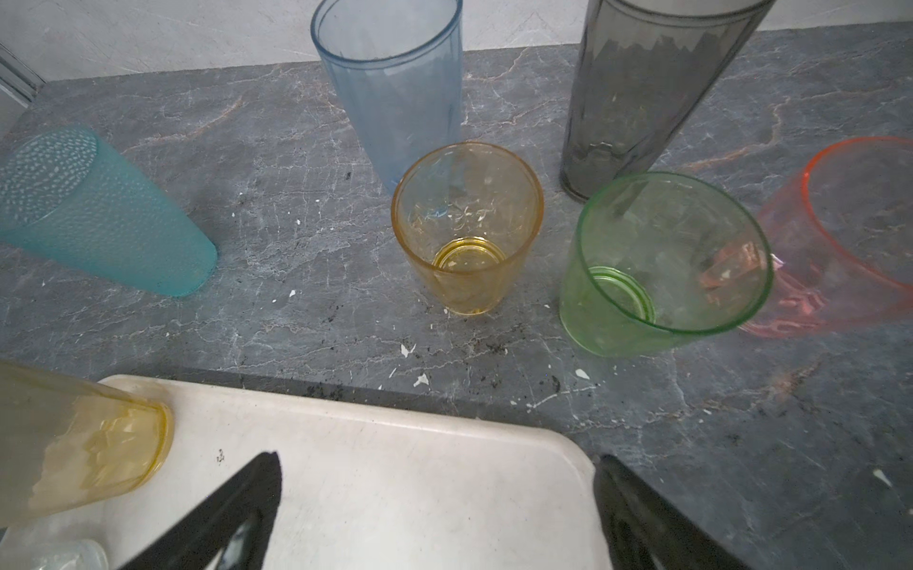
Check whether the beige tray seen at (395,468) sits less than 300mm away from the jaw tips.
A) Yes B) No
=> A
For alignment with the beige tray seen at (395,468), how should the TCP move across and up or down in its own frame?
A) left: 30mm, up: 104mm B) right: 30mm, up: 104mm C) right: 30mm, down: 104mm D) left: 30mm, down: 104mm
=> D
